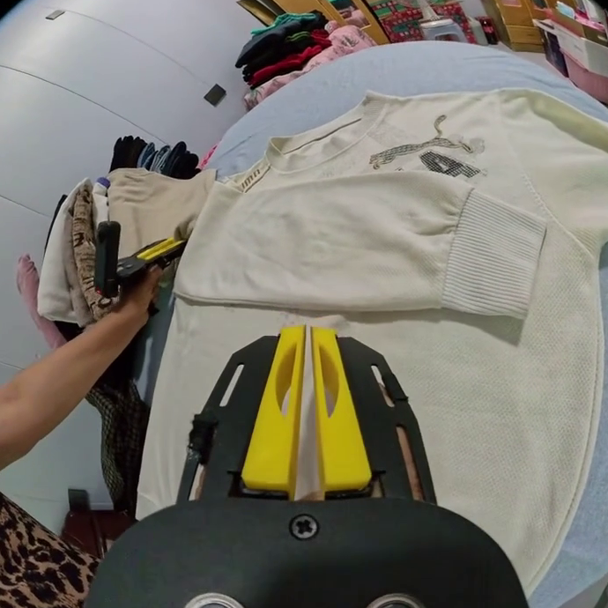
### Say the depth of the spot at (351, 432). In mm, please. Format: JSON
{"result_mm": 67}

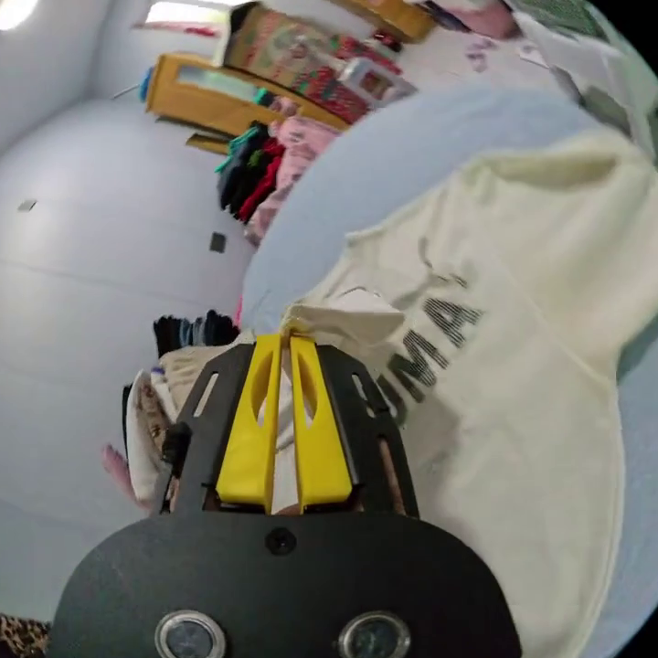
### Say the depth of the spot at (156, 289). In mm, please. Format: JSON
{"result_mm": 1174}

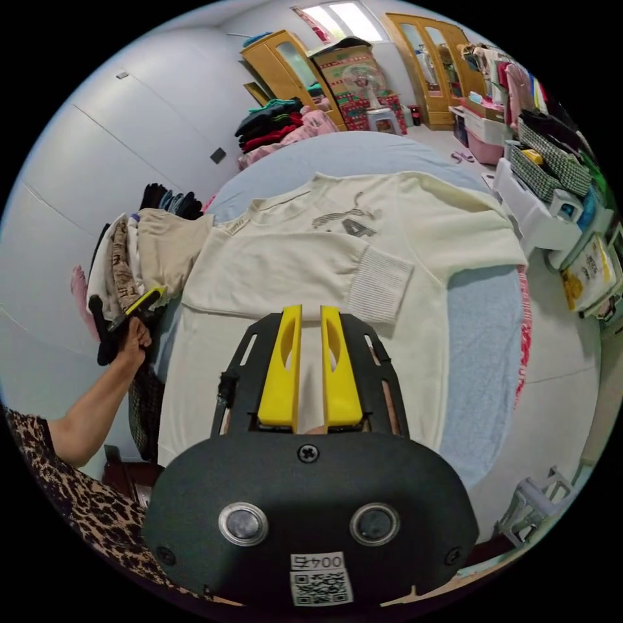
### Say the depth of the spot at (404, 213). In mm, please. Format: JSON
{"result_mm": 240}

